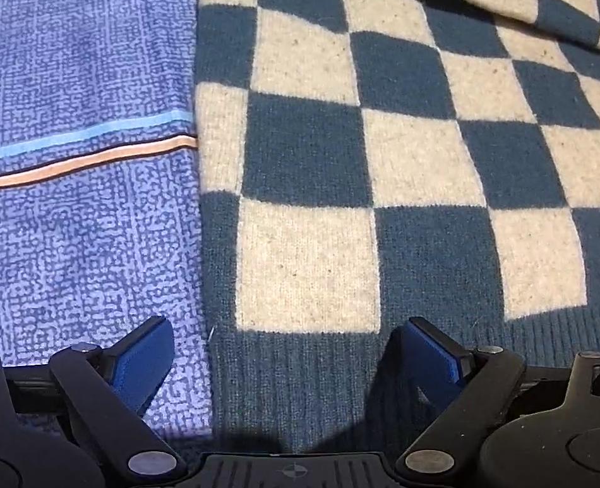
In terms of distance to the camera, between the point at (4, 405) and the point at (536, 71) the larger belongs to the point at (536, 71).
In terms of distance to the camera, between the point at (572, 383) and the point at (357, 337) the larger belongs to the point at (357, 337).
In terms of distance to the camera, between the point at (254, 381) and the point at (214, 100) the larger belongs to the point at (214, 100).
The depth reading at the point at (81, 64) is 0.187 meters.
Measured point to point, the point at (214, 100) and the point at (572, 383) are 0.157 meters apart.
